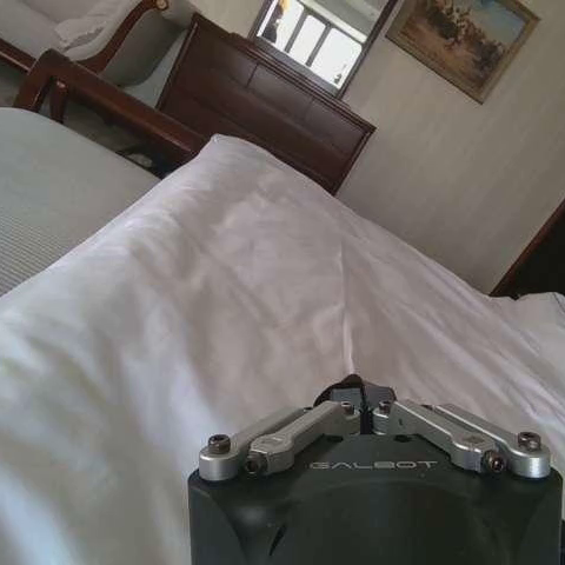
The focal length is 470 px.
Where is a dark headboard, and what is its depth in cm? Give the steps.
Location: (226, 87)
Opposite edges: (176, 59), (353, 162)
Span in the image = sqrt((353 - 176)**2 + (162 - 59)**2) = 205 px
True span ~ 113.5 cm
Distance = focal length * true span / span in the image = 470 * 113.5 / 205 = 260.2 cm
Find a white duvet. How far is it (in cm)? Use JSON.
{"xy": [239, 291], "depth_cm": 55.8}
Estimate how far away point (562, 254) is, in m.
3.434
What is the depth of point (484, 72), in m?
3.082
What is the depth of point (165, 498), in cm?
27.4
